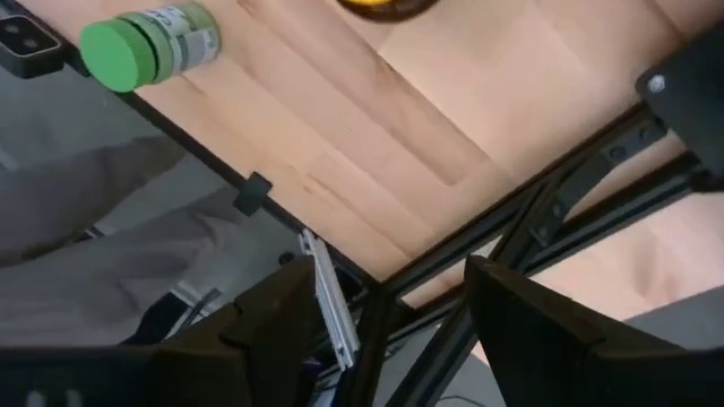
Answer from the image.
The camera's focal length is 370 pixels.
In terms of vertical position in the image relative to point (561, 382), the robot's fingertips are further up.
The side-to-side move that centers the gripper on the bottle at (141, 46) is 15.4 centimeters left.
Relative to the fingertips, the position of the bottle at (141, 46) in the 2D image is higher.
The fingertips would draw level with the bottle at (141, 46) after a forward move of 16.8 centimeters.
